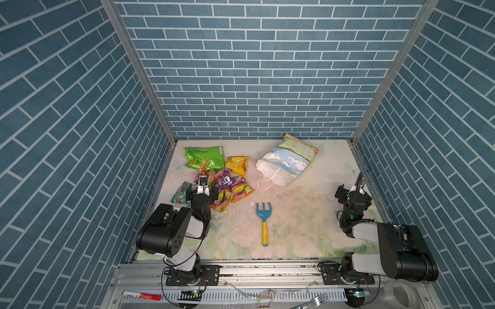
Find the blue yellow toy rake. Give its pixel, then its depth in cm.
(264, 214), 89.6 cm
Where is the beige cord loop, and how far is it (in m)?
(267, 307), 0.668 m
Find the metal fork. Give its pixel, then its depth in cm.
(319, 300), 68.9 cm
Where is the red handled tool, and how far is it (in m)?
(146, 296), 0.701 m
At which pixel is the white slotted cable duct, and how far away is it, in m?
(232, 295), 0.714 m
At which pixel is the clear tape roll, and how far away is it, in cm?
(412, 302), 68.2 cm
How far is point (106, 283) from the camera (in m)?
0.712
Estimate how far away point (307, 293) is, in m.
0.714
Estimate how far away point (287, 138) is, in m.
1.082
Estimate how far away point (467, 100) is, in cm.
60.8
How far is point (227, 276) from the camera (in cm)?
76.2
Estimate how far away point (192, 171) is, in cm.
108.1
